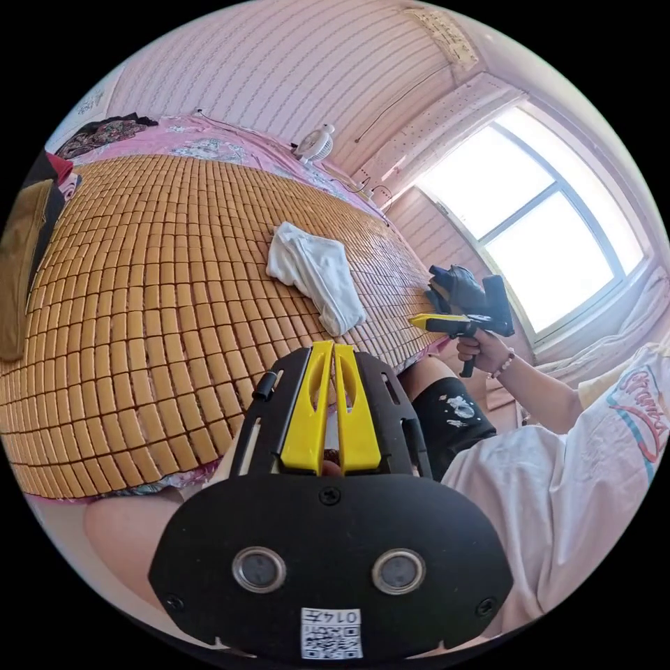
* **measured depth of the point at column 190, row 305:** 23 cm
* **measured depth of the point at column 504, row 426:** 95 cm
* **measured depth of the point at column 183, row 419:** 16 cm
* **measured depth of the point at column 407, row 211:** 163 cm
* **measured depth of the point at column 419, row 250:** 166 cm
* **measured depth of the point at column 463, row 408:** 37 cm
